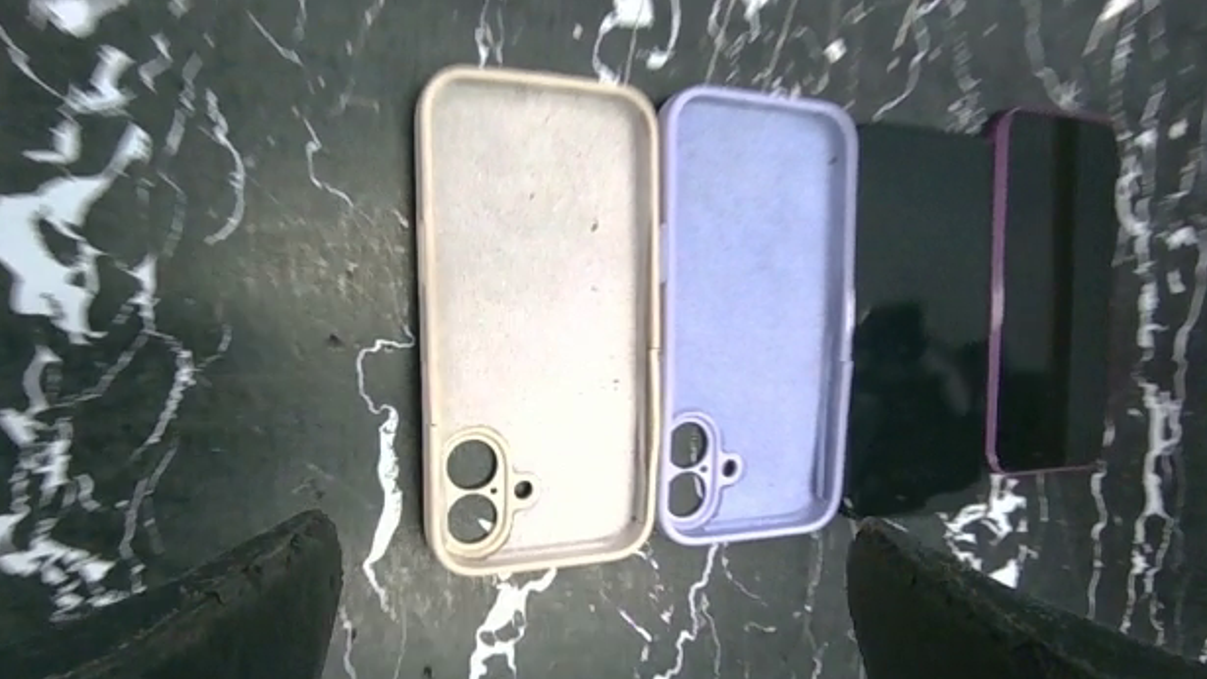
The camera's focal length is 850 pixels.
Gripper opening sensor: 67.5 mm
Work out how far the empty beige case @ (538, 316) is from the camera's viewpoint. 10.5 inches
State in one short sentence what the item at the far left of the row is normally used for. It is normally used to protect a phone from knocks and scratches.
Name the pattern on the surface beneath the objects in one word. Marble
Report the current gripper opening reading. 67.5 mm
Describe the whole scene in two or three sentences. Two empty phone cases, one beige and one lavender, lie side by side on a dark surface with white veins. To their right are a flat dark panel and a dark, glossy phone-like object with a pinkish-purple edge. Two dark gripper fingers reach in from the bottom corners.
